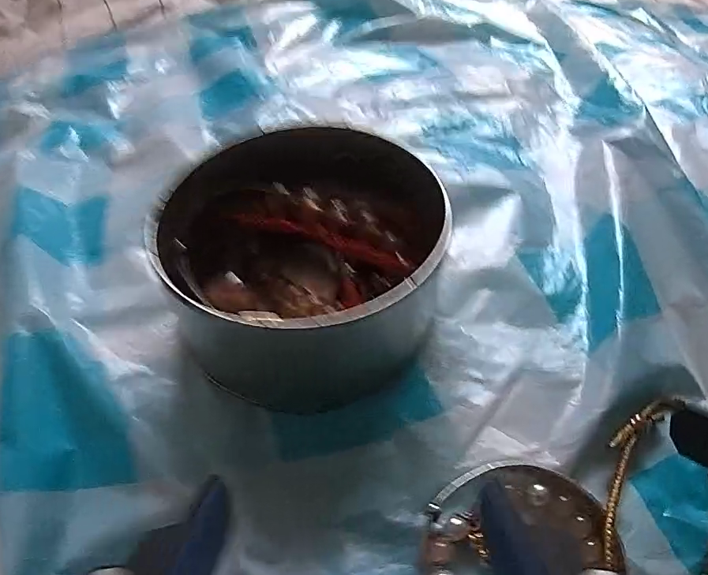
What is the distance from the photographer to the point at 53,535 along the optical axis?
0.115 m

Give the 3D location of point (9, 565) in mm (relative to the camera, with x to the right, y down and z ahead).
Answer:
(-103, 77, 99)

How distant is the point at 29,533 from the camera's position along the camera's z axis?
0.355ft

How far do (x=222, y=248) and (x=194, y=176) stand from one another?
30mm

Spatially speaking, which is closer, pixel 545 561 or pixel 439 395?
pixel 545 561

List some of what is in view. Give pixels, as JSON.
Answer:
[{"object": "tin", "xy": [303, 314]}]

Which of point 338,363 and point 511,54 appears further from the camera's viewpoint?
point 511,54

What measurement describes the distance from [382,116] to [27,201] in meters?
0.194

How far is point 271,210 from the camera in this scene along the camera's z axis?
0.179 m

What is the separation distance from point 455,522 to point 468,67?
298mm

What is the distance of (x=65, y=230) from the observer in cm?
19.7

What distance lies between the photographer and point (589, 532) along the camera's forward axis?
11.7cm

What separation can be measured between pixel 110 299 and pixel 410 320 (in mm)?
119

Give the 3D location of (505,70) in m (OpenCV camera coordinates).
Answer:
(0.107, -0.159, 0.315)

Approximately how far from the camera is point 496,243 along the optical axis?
0.661 feet

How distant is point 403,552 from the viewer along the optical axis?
12.4cm

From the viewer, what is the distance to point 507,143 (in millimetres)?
255

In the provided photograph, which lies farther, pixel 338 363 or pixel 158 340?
pixel 158 340
